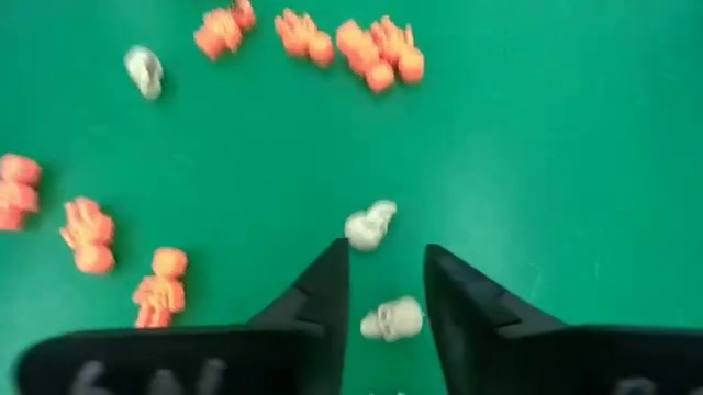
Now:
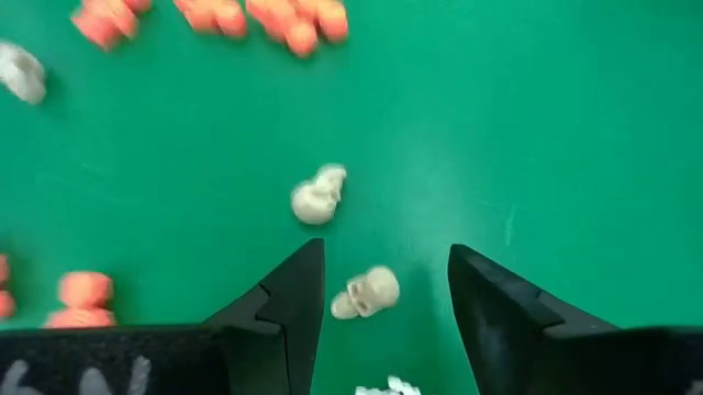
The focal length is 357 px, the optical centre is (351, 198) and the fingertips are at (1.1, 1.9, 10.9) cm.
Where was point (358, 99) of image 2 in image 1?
[420, 142]
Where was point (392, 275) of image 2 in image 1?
[419, 310]
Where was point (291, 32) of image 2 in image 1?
[372, 71]
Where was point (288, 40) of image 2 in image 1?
[368, 77]
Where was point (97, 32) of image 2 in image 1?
[209, 46]
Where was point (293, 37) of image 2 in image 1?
[373, 76]
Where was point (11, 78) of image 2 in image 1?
[141, 78]
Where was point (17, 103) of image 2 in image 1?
[139, 98]
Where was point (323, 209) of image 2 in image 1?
[371, 238]
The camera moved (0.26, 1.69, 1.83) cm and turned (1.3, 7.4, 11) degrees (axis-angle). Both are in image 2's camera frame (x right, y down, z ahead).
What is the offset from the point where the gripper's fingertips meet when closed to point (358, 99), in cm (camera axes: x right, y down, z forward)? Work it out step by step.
Same point in image 1: (420, 142)
Lens distortion: small
Corrected for the turn = (420, 142) rotated by (-1.3, -7.4, -11) degrees = (362, 143)
Shift in y = 143 − 99 = 44 px
Pixels from centre = 143 − 198 = -55 px
Depth = (focal length × move down − pixels from centre × move ahead) ÷ shift = (357 × 1.69 − (-55) × 1.83) ÷ 44 = (603.33 − (-100.65)) ÷ 44 = 703.98 ÷ 44 = 16.0 cm
Right of the camera = (x − centre x) × depth ÷ focal length = (358 − 351) × 16.0 ÷ 357 = 0.3 cm
Down from the camera = (y − centre y) × depth ÷ focal length = (99 − 198) × 16.0 ÷ 357 = -4.4 cm
From the fingertips = (right, down, depth) − fingertips = (0.3, -4.4, 16.0) − (1.1, 1.9, 10.9) = (-0.8, -6.3, 5.1) cm
Between the fingers? no
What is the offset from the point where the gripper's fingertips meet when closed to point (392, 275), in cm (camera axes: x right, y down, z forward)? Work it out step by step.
Same point in image 1: (419, 310)
Lens distortion: small
Corrected for the turn = (419, 310) rotated by (-1.3, -7.4, -11) degrees = (393, 306)
Shift in y = 306 − 275 = 31 px
Pixels from centre = 306 − 198 = 108 px
Depth = (focal length × move down − pixels from centre × move ahead) ÷ shift = (357 × 1.69 − 108 × 1.83) ÷ 31 = (603.33 − 197.64) ÷ 31 = 405.69 ÷ 31 = 13.1 cm
Right of the camera = (x − centre x) × depth ÷ focal length = (392 − 351) × 13.1 ÷ 357 = 1.5 cm
Down from the camera = (y − centre y) × depth ÷ focal length = (275 − 198) × 13.1 ÷ 357 = 2.8 cm
From the fingertips = (right, down, depth) − fingertips = (1.5, 2.8, 13.1) − (1.1, 1.9, 10.9) = (0.4, 0.9, 2.2) cm
Between the fingers? no
